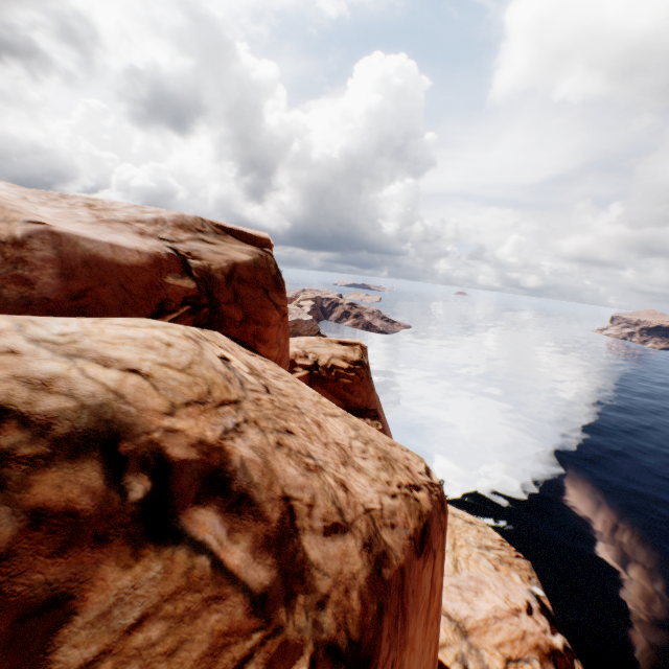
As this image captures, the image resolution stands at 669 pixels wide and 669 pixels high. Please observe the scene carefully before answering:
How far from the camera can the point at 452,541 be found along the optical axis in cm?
1462

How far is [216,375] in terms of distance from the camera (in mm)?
5906

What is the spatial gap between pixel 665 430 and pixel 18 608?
319ft

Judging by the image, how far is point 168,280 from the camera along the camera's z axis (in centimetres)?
870

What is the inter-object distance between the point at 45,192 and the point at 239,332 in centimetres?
718

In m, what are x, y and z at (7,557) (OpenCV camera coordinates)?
(-2.27, 1.55, 2.33)

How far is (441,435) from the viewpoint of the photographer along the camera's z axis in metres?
56.6

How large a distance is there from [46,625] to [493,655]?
1431cm

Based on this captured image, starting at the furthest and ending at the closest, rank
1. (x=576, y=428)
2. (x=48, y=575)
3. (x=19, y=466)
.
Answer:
1. (x=576, y=428)
2. (x=19, y=466)
3. (x=48, y=575)

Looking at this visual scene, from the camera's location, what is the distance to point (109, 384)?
3.70m

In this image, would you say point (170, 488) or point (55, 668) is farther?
point (170, 488)

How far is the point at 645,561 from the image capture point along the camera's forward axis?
35000mm

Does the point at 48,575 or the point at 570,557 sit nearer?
the point at 48,575

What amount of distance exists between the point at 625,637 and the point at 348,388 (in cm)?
3036

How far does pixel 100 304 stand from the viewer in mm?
6938

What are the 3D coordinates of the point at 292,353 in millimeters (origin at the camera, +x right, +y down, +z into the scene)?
(-3390, 1548, 26781)

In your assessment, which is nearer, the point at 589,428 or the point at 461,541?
the point at 461,541

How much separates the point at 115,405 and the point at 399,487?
610 cm

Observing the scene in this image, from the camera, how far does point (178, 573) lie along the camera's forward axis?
2.98 meters

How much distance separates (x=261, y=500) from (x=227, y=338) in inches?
235

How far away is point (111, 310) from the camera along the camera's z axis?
7.05 m

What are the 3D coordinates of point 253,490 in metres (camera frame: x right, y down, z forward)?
(-1.00, 1.93, 4.13)

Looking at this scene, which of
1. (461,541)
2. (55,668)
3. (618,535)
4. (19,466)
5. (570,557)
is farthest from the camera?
(618,535)
